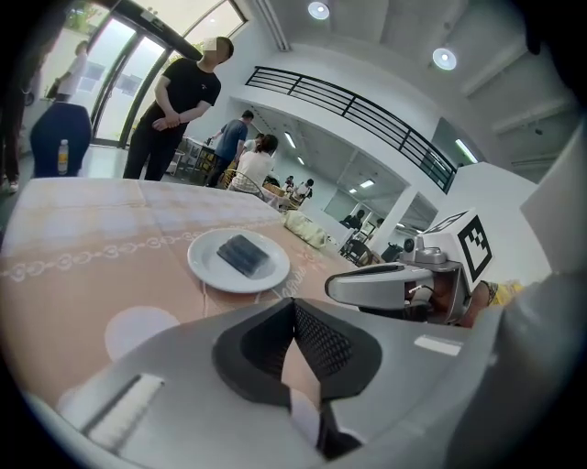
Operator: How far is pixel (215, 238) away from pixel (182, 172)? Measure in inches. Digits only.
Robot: 135.8
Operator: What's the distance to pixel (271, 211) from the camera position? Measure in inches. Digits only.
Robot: 21.9
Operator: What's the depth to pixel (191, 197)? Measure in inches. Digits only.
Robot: 10.4
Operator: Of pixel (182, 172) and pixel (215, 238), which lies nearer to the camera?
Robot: pixel (215, 238)
